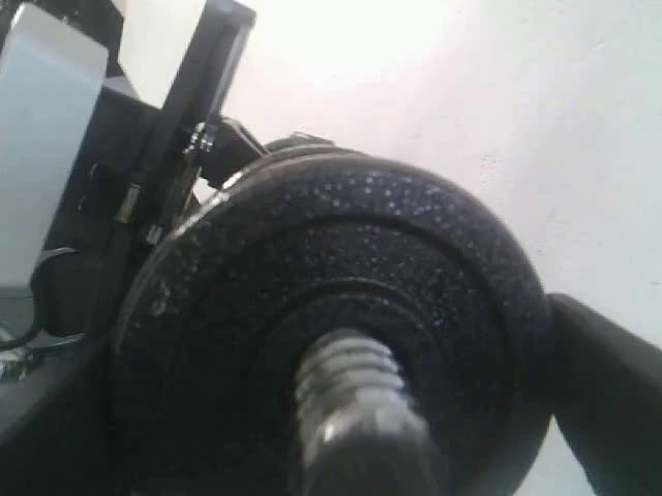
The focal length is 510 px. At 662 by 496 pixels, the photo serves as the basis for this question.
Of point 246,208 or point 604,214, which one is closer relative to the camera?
point 246,208

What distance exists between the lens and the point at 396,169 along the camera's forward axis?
0.082 metres

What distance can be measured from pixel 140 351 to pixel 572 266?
0.202 metres

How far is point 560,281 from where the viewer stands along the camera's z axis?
0.231 m

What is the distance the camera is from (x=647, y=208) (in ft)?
0.677

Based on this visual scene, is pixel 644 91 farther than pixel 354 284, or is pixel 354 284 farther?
pixel 644 91

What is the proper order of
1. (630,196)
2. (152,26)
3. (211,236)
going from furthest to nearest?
(152,26), (630,196), (211,236)

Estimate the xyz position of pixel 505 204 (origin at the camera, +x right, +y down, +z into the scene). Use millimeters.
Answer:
(89, -12, 258)

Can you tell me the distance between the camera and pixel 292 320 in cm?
7.9

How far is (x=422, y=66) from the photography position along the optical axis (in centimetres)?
31.8

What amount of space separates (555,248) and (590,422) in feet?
0.547

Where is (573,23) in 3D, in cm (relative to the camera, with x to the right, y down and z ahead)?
(11.4, -9.6, 24.1)

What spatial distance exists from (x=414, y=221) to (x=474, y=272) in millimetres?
14

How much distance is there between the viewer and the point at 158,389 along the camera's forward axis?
8.1 centimetres

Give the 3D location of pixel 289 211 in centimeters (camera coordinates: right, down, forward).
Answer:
(-0.6, -0.2, 7.9)

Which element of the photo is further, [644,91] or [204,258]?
[644,91]

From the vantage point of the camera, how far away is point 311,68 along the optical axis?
0.423m

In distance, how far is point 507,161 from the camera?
10.28 inches

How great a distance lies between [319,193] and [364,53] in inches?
12.35

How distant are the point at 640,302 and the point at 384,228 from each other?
170 mm

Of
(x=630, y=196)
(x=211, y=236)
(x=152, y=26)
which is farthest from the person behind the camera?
(x=152, y=26)

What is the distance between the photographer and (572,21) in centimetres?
24.1

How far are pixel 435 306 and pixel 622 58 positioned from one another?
194 mm
